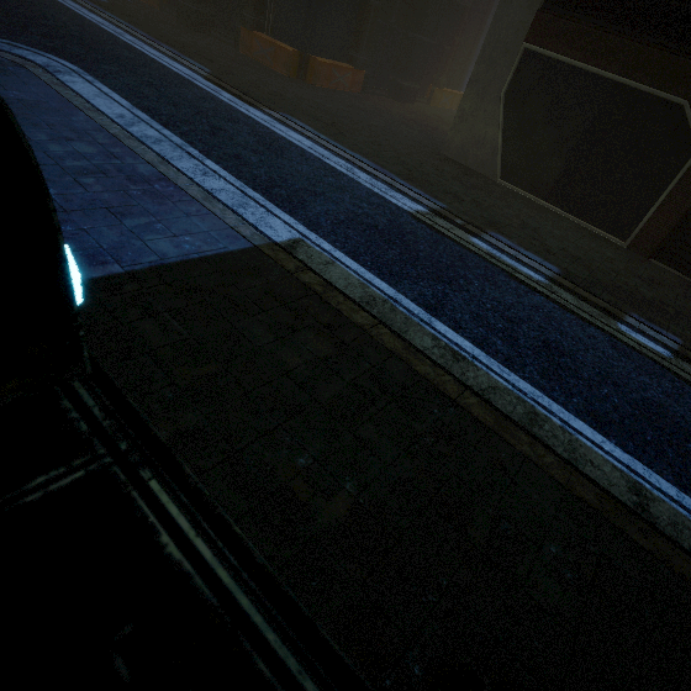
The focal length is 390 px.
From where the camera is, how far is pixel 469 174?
1174 centimetres

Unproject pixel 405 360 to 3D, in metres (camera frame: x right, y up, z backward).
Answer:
(0.65, -0.17, -4.24)

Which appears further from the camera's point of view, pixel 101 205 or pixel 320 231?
pixel 320 231

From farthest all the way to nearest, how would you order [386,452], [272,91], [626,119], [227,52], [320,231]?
[227,52] → [272,91] → [626,119] → [320,231] → [386,452]

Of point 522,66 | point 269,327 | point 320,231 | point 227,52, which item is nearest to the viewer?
point 269,327

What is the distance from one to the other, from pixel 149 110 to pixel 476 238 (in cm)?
702

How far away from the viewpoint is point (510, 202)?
1056 centimetres

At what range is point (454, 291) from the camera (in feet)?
19.1

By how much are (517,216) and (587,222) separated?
2767 millimetres

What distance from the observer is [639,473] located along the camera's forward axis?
12.7 ft

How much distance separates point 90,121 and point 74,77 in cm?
260

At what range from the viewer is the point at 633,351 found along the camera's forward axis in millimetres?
5954

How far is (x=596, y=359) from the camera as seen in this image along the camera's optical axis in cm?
543

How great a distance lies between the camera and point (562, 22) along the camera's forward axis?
32.3 feet

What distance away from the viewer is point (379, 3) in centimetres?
1550

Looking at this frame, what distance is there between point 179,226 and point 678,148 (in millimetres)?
11270

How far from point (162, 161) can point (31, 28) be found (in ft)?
25.9

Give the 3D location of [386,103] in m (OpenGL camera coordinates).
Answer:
(1.87, 10.76, -17.76)

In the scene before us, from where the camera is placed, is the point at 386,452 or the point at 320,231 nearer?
the point at 386,452

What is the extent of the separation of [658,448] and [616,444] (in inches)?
24.3

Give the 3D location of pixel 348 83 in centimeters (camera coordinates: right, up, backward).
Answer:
(16, 1089, -1672)

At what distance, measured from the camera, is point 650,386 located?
207 inches

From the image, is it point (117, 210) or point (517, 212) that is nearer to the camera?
point (117, 210)
